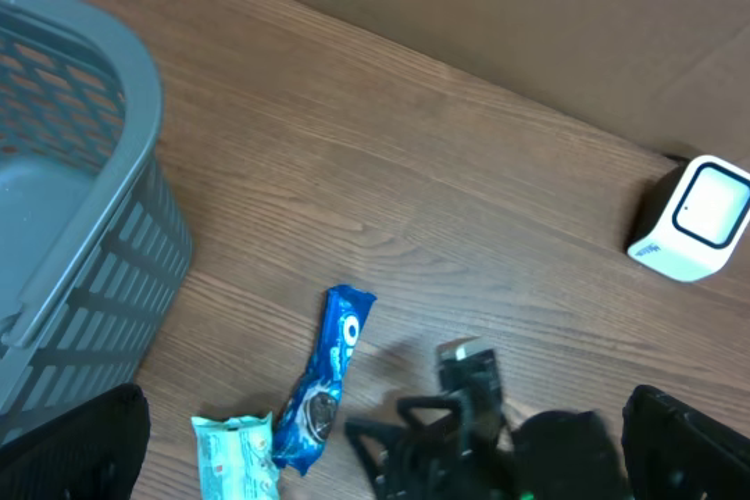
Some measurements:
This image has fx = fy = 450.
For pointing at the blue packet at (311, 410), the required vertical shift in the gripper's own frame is down.
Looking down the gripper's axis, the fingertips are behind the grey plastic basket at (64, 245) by 12.3 cm.
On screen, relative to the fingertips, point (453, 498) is lower.
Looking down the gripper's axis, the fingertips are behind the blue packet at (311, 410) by 25.1 cm.
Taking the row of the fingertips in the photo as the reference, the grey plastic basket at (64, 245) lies above it.
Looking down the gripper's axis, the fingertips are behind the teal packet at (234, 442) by 22.2 cm.
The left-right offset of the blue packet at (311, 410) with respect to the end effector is 6.6 cm left.
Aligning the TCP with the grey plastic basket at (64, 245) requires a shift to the left.
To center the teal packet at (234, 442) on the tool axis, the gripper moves 13.5 cm left and 26.6 cm down.
